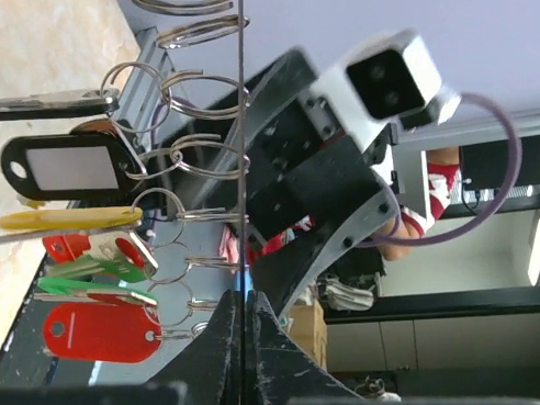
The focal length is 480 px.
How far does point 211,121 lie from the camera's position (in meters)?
0.282

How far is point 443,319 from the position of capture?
4077 millimetres

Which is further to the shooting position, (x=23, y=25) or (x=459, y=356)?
(x=459, y=356)

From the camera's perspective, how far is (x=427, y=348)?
4152 mm

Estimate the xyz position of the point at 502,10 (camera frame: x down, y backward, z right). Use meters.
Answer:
(-0.271, -0.700, 0.328)

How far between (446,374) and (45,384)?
14.310ft

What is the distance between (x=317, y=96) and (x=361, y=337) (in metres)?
4.177

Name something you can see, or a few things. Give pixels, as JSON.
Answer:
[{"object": "keyring", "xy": [210, 113]}]

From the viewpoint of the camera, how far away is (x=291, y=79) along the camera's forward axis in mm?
267

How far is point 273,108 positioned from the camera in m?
0.265

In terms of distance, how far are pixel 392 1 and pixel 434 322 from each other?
384.7cm

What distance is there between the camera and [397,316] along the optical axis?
4129mm

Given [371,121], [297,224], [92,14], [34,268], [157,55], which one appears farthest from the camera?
[157,55]

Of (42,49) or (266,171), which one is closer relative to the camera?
(266,171)

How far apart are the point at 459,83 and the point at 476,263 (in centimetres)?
394.2

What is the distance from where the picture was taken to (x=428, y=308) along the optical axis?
161.69 inches

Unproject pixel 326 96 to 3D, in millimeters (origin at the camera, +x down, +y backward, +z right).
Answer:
(-64, -295, 34)

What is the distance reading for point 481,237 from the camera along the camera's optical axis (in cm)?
447.7
